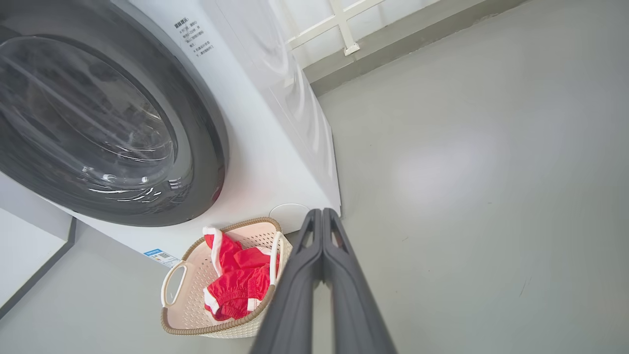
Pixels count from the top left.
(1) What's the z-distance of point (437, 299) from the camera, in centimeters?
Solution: 43.6 centimeters
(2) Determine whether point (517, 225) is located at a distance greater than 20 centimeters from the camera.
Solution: Yes
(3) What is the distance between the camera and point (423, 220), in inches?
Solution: 21.9 inches
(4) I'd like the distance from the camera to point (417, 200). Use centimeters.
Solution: 59.8 centimeters
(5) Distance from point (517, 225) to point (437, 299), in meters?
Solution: 0.215 meters
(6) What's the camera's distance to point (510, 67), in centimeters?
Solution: 75.5 centimeters
